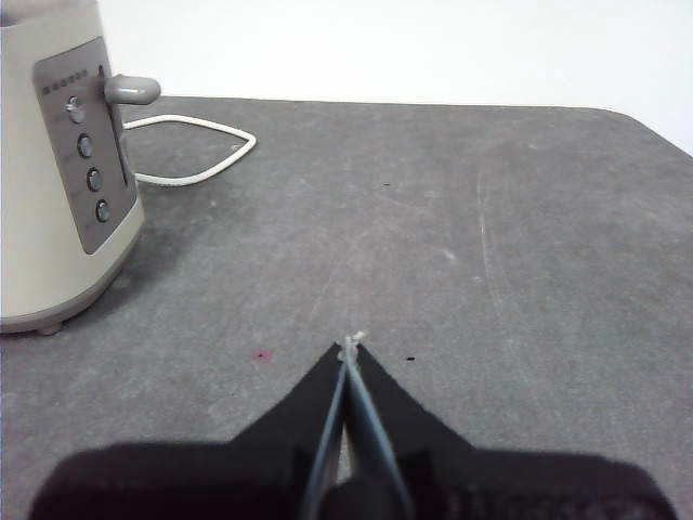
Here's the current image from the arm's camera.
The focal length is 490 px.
> Give the distance from the end effector fingertips to the button. Reply in plain English.
From the fingertips, the distance to the button comes to 22.9 cm.
> How far left or right should I steer the arm to line up with the toaster? Reply in plain English.
The TCP must translate sideways to align with the toaster, by 15.6 cm left.
> Along the direction of approach, how far does the toaster lie ahead of the tips? Reply in plain English.
Counting only the direction the gripper points, the toaster is ahead of the jaw tips by 14.1 cm.
